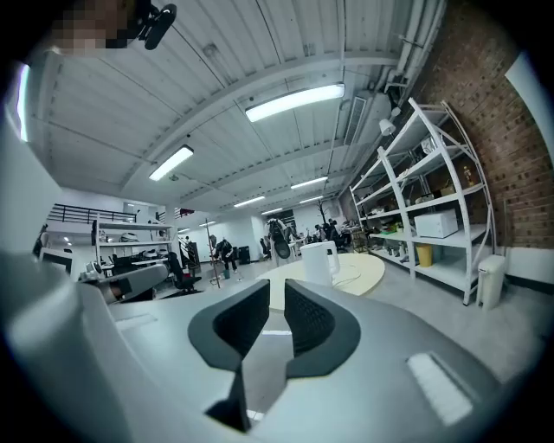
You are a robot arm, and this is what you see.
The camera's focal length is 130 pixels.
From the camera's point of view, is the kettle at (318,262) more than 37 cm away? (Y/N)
Y
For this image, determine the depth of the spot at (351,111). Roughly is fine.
Roughly 176 cm
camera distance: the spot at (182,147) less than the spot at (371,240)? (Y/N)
Y
